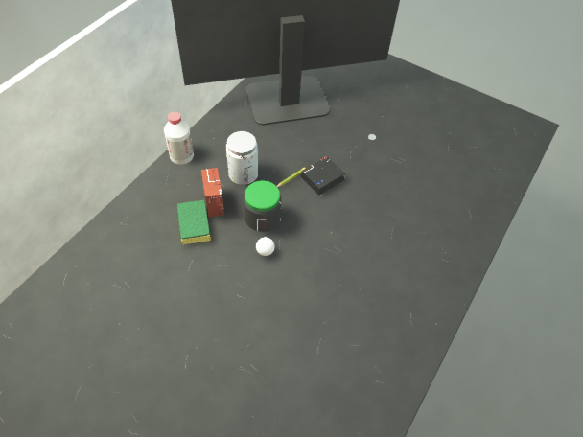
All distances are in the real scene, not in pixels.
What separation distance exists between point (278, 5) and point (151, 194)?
555mm

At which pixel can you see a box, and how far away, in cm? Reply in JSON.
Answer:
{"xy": [213, 192], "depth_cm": 124.5}

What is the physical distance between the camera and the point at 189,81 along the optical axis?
141.2 cm

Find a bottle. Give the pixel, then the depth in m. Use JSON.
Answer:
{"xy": [178, 139], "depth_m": 1.326}

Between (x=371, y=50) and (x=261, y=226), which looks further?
(x=371, y=50)

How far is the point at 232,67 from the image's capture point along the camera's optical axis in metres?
1.408

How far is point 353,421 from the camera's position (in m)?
1.040

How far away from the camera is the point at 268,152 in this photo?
4.707 feet

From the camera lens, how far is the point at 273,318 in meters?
1.158

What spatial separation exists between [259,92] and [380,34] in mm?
375

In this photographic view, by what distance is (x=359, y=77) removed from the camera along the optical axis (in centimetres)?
162.7

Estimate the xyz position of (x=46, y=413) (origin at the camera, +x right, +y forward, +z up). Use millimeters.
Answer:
(-468, 1027, -373)

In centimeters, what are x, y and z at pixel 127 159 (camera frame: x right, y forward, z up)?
(-56.3, 183.7, 20.2)

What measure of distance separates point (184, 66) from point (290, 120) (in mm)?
320

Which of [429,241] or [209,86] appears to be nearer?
[429,241]

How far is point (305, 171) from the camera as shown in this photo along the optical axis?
53.73 inches

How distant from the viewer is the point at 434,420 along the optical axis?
1.924 m

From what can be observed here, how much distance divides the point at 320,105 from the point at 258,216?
18.39 inches

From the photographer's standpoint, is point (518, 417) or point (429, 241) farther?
point (518, 417)

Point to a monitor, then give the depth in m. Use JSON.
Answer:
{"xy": [281, 39], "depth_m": 1.355}
